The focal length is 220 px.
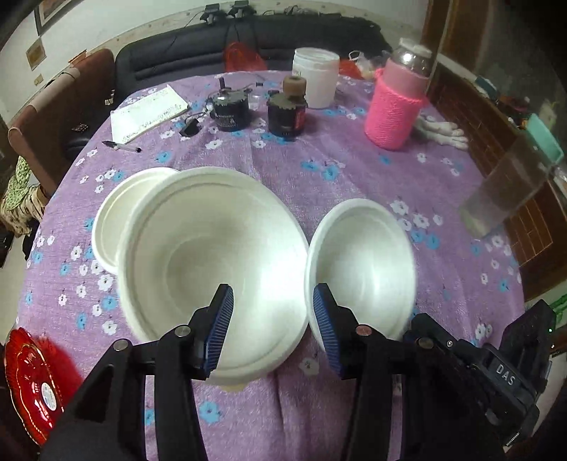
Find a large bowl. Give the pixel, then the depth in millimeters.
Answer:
[213,262], 179 millimeters

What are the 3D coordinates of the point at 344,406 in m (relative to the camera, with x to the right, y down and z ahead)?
(0.065, 0.159, 0.145)

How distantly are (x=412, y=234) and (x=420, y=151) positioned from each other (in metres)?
0.187

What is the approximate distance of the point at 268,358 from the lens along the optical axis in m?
0.139

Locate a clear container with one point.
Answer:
(510, 192)

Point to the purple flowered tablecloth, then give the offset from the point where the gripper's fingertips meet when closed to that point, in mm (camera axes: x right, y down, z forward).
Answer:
[354, 170], offset (112, -119, 144)

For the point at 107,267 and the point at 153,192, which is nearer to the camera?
the point at 153,192

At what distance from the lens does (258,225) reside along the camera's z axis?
17.6 centimetres

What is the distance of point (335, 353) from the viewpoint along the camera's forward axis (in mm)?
74

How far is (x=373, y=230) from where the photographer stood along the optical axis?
0.177 m

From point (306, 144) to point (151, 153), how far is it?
0.249m

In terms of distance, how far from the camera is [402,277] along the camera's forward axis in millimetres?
167

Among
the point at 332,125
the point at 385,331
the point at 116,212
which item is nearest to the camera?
the point at 385,331

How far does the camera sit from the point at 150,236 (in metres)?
0.127

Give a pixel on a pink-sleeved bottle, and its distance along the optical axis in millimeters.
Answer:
(397, 106), 232 millimeters

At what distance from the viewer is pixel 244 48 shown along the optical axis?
634mm

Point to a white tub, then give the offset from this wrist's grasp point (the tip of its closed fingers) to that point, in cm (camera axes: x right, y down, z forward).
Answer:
(315, 82), offset (7.4, -29.2, 17.4)

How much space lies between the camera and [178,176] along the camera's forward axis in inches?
5.19

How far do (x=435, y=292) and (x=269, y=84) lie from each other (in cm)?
48.9

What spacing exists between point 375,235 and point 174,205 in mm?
164

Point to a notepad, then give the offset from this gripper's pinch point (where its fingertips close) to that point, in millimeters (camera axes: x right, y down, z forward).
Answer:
(149, 114), offset (-267, -291, 237)

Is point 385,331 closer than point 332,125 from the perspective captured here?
Yes

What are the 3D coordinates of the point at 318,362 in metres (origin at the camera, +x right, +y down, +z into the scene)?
(0.041, 0.116, 0.169)
